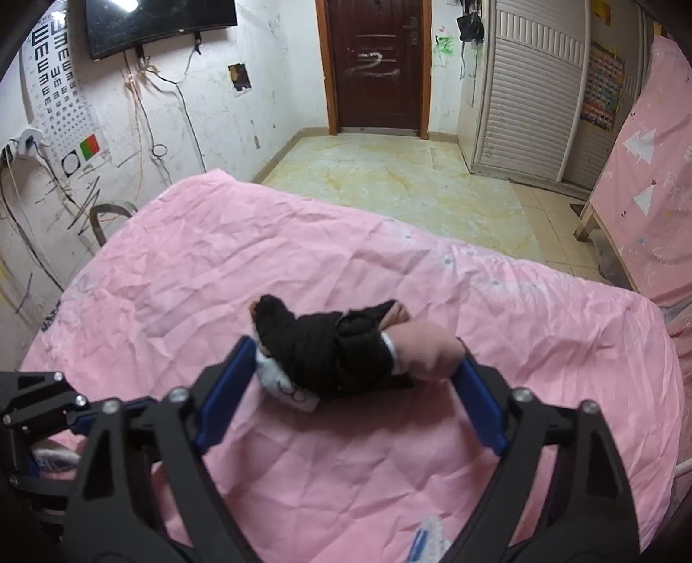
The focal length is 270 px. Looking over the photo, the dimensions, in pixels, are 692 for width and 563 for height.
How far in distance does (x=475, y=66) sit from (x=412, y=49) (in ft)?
2.08

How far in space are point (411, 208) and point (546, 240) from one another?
83.1cm

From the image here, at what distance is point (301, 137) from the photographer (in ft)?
7.42

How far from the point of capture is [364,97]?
1.97 metres

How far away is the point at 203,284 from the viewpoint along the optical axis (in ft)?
0.53

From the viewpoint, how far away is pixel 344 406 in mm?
110

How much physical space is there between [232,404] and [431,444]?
83 millimetres

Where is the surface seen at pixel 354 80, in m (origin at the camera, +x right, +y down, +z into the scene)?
(0.029, -1.649, 1.859)

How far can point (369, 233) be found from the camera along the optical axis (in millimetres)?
175

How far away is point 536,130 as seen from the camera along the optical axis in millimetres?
1281

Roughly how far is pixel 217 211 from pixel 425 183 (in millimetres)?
1597

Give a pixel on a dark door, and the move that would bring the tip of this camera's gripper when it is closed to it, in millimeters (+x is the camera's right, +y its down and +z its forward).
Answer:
[374, 65], offset (200, -1763, 1593)

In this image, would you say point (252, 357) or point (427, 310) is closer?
point (252, 357)

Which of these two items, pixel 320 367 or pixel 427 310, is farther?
pixel 427 310

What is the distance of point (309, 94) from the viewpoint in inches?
77.96

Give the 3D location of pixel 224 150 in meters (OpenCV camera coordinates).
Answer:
(-0.718, -0.695, 1.285)

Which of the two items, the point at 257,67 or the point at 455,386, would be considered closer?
the point at 455,386

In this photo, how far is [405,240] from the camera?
0.561 ft
